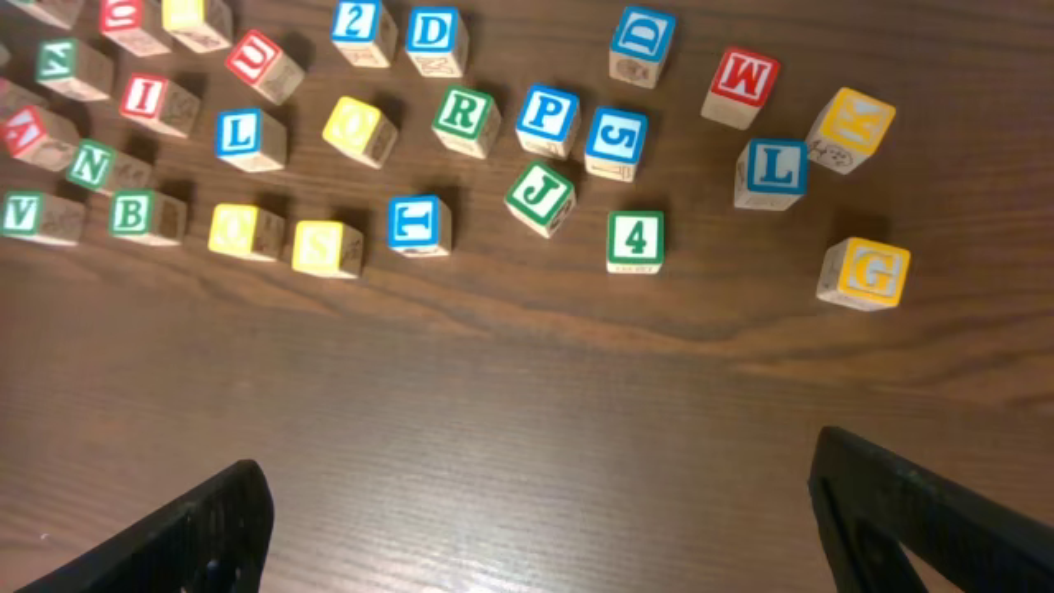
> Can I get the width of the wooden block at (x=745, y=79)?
Roughly 3.1 cm
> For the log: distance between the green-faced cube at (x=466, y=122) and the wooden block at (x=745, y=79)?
Roughly 15.9 cm
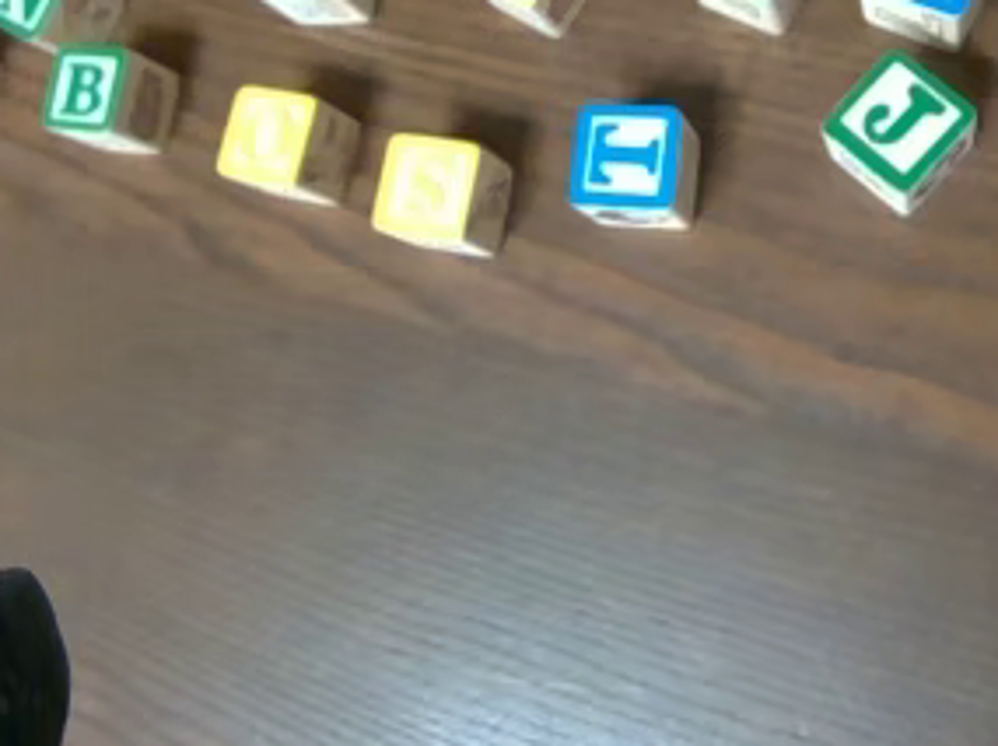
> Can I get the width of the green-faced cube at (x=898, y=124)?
Roughly 3.3 cm
